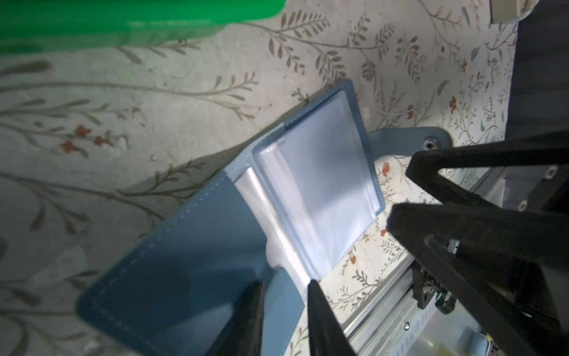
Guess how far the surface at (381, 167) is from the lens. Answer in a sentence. Relative to the camera, the surface at (381, 167) sits at a depth of 17.3 centimeters.
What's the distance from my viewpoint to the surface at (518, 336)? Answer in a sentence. From the viewpoint of this photo, the surface at (518, 336) is 6.7 centimeters away.
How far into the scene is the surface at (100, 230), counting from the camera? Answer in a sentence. Seen from the camera, the surface at (100, 230) lies at a depth of 7.5 centimeters.
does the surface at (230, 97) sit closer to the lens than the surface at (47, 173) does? no
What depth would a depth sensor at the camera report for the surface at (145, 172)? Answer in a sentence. Relative to the camera, the surface at (145, 172) sits at a depth of 8.0 centimeters.
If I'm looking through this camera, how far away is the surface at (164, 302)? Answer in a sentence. The distance between the camera and the surface at (164, 302) comes out to 7.4 centimeters.
